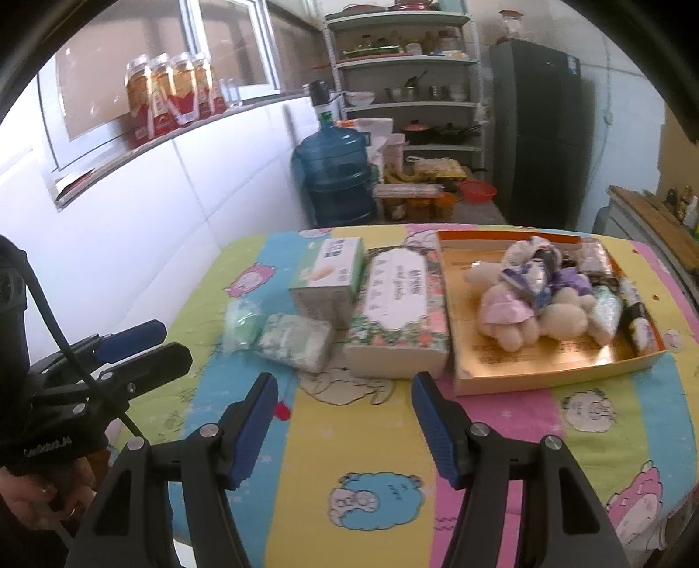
Q: Tell me how far it is between the surface at <375, 514> and the orange cardboard tray at <546, 372>. Measure in mm.
A: 183 mm
Q: Let me know the depth of the floral tissue box at <400, 315>. Measure in mm.
A: 223 mm
Q: Depth-wise, how much farther is the surface at <356, 233> than the surface at <386, 451>? Measure in mm.
A: 244 mm
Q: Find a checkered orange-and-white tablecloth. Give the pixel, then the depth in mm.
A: not found
Q: Depth to the striped cartoon-print tablecloth at <371, 472>, please. Measure in mm.
A: 188 mm
Q: What distance separates the surface at <503, 350> from the camera? Measure in mm.
A: 235 mm
